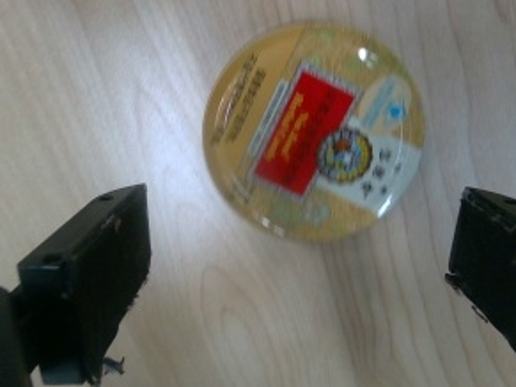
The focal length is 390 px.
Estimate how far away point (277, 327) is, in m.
0.170
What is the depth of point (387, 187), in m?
0.124
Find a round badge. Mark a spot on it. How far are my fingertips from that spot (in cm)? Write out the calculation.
Where the fingertips would meet: pixel (292, 212), depth ≈ 11.2 cm
Round badge: pixel (314, 130), depth ≈ 11.9 cm
Ahead = object depth - fingertip depth = 11.9 - 11.2 = 0.7 cm
Right of the fingertips ≈ 0.8 cm
Down from the fingertips ≈ -2.5 cm
Total distance = √(ahead² + right² + down²) = √(0.7² + 0.8² + (-2.5)²) = 2.7 cm
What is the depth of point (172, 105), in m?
0.143
